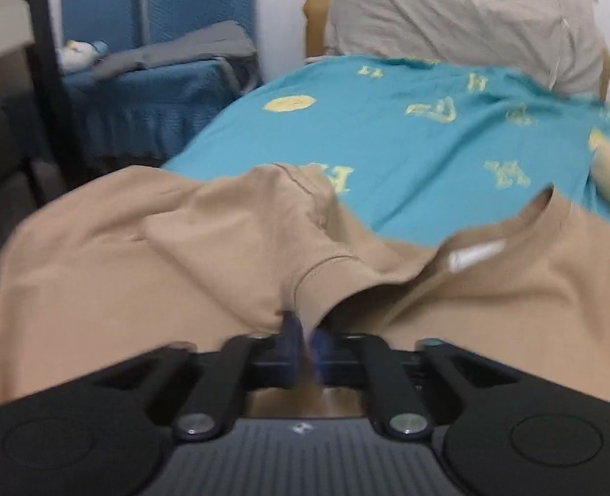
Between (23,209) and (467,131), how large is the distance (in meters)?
1.48

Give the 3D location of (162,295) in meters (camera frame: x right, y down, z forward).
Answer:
(-0.086, 0.029, 0.207)

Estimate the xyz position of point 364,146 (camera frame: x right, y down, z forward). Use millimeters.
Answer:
(66, -111, 387)

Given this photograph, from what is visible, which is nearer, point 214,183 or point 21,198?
point 214,183

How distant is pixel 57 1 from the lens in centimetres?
94.9

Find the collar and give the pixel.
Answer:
(537,216)

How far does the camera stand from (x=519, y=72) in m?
0.61

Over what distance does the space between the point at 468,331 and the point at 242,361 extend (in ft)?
0.45

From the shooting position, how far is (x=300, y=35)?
3.169 ft

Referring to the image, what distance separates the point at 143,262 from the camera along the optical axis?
0.23 meters

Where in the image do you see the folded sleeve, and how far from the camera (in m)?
(236, 240), 0.212 m

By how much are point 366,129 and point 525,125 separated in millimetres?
254

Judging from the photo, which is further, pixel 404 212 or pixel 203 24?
pixel 203 24

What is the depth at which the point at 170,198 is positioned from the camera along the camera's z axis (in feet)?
0.89

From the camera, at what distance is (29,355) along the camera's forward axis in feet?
0.49

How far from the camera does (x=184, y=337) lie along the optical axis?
0.564 ft

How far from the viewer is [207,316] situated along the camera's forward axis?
0.18m

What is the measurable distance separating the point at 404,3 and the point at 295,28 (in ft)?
1.36

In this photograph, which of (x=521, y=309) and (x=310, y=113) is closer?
(x=521, y=309)
